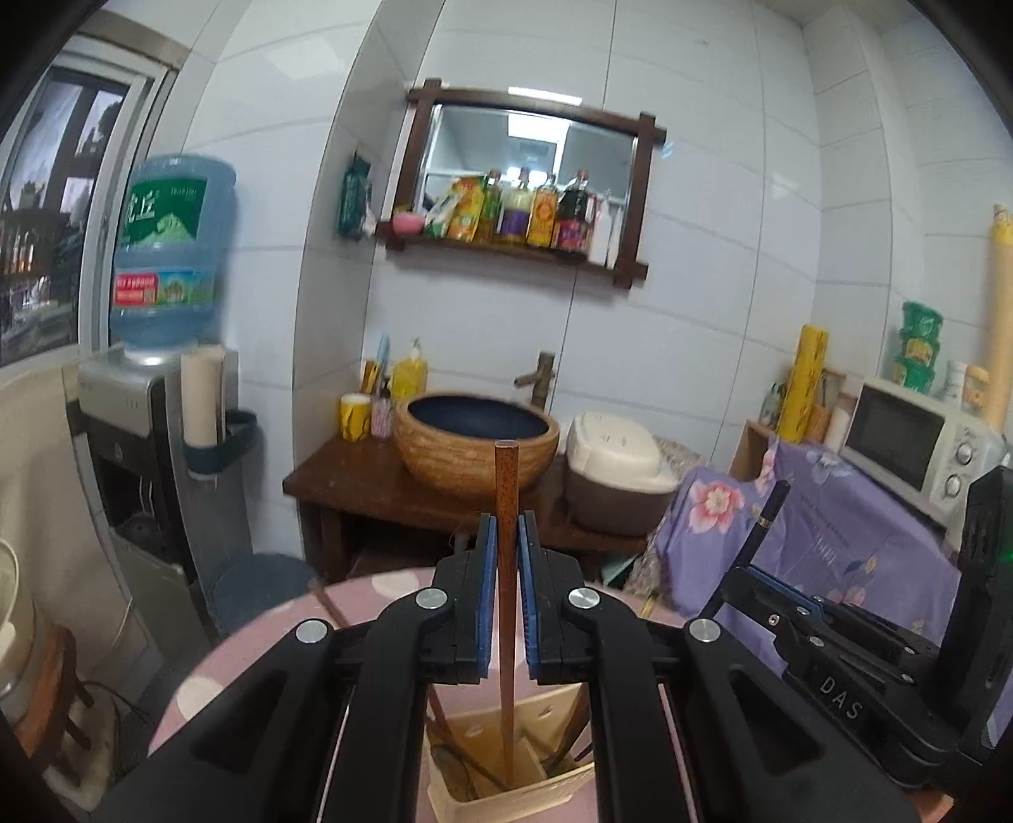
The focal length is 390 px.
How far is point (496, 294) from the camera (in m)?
1.058
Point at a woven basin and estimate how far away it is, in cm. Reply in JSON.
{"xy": [444, 435], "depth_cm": 74.0}
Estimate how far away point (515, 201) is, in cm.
90.4
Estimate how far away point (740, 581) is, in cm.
14.5
